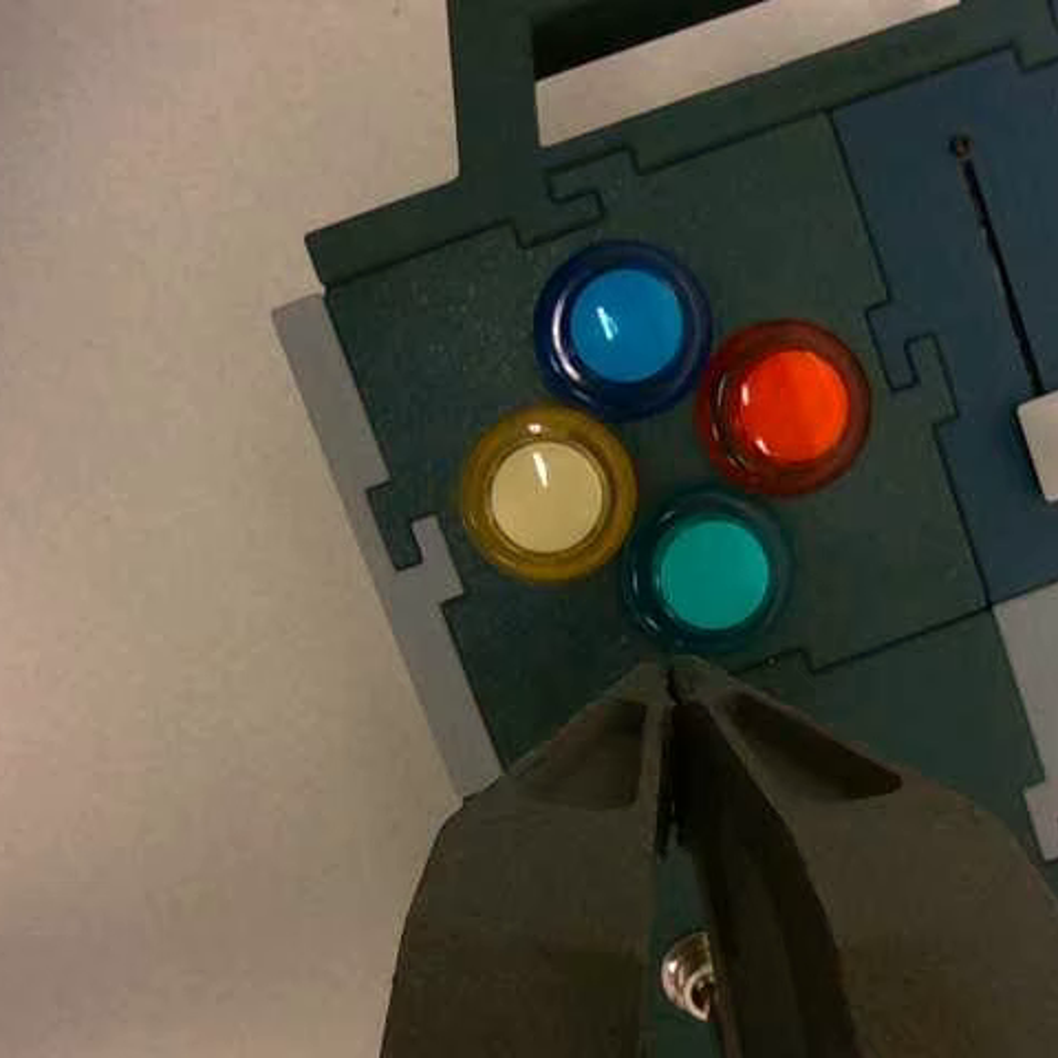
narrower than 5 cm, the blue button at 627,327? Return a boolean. True
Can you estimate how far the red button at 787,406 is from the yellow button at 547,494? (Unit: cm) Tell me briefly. The distance from the yellow button at 547,494 to the red button at 787,406 is 4.6 cm.
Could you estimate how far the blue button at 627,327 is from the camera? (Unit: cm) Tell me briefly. The camera is separated from the blue button at 627,327 by 16.6 cm.
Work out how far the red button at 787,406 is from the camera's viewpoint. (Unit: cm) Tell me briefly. Relative to the camera, the red button at 787,406 sits at a depth of 16.8 cm.
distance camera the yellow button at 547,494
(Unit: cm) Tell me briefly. The distance between the lens and the yellow button at 547,494 is 16.9 cm.
